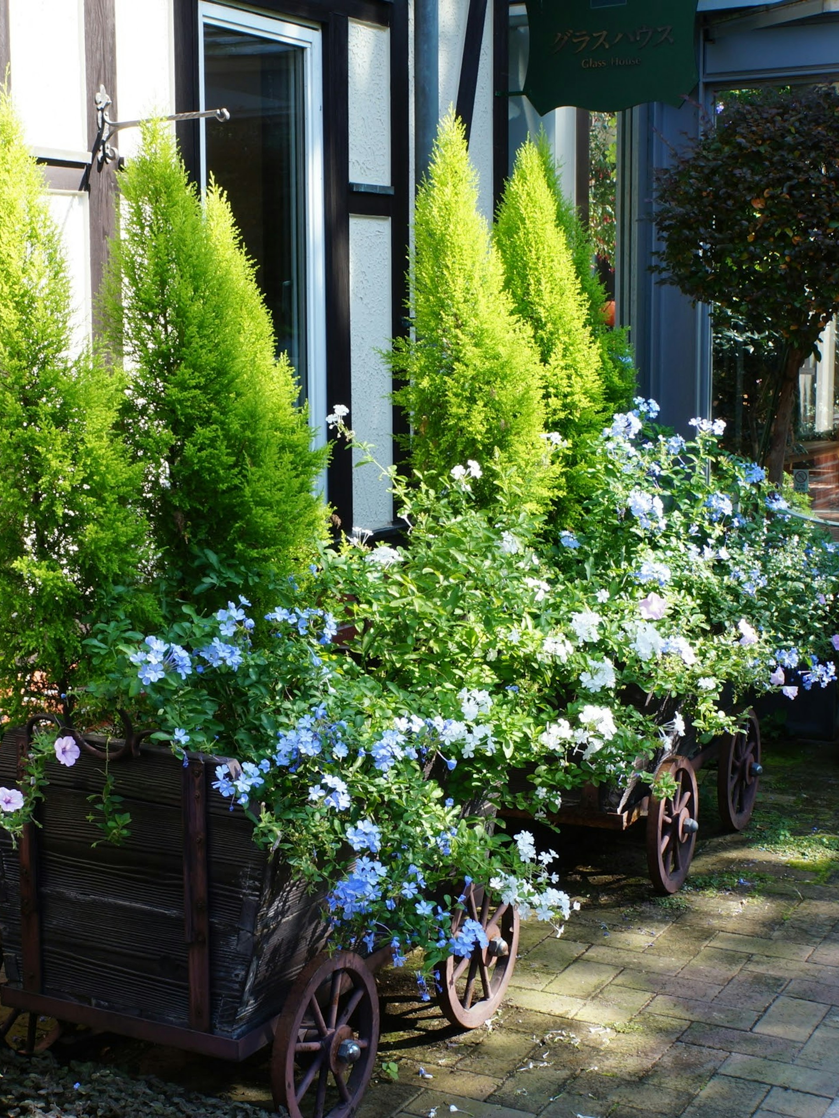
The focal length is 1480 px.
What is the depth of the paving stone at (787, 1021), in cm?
400.0
